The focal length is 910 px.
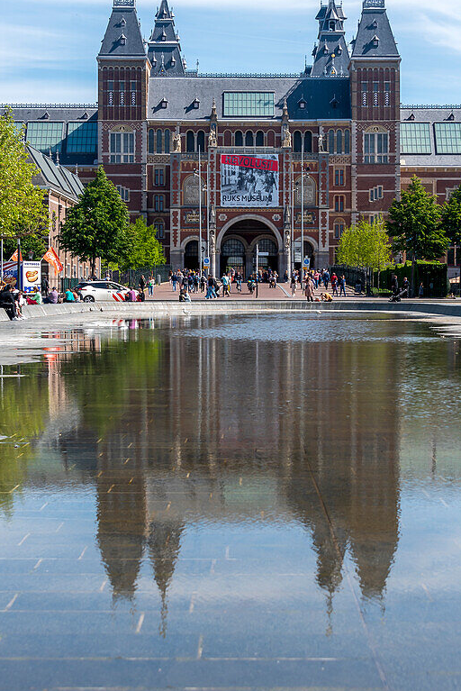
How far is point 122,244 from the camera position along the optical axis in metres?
75.2

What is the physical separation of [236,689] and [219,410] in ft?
21.0

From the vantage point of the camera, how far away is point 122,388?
37.0ft

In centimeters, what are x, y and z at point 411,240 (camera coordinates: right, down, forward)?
(1316, -767, 6587)

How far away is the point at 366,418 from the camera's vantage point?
8.69 metres

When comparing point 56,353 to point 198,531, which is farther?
point 56,353

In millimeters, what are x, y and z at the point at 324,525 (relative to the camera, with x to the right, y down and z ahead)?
(491, 937, 4813)

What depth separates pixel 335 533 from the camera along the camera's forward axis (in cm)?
465

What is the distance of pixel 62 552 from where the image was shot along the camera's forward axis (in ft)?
14.4

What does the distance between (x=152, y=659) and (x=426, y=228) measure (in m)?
63.7

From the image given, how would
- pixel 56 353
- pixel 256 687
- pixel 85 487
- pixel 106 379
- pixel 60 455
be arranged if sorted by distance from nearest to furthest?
1. pixel 256 687
2. pixel 85 487
3. pixel 60 455
4. pixel 106 379
5. pixel 56 353

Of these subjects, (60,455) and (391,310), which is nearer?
(60,455)

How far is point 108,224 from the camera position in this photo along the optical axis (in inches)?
2935

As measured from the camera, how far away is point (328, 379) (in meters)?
12.2

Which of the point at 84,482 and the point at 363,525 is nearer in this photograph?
the point at 363,525

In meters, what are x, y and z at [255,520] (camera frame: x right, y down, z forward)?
(0.13, 0.94, 4.96)

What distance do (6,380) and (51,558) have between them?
27.1ft

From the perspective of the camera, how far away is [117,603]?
3.68 metres

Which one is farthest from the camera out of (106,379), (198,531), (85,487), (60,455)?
(106,379)

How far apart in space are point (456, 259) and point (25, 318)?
5213 cm

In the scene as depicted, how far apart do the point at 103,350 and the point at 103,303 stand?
3412cm

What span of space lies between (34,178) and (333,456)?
241ft

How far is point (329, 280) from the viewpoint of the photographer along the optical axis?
246 ft
